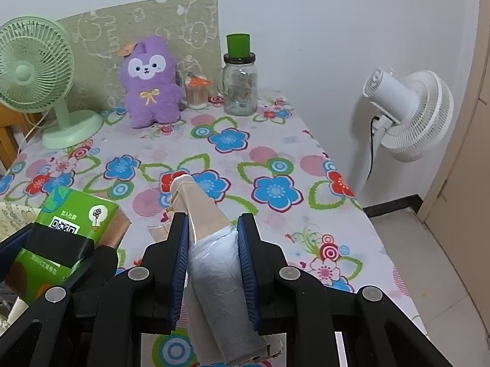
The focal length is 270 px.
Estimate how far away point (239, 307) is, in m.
0.096
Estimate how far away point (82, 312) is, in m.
0.064
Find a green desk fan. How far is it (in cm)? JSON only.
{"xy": [29, 58], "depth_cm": 42.8}
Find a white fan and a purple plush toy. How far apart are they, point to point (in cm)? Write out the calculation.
White fan: pixel (414, 104), depth ≈ 60.4 cm
Purple plush toy: pixel (147, 74), depth ≈ 60.6 cm
Offset across the image ≈ 72.4 cm
Depth offset = 60.6 - 60.4 = 0.2 cm
Straight-line distance = sqrt(offset across the image^2 + depth offset^2) = sqrt(72.4^2 + 0.2^2) = 72.4 cm
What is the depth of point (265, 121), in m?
0.621
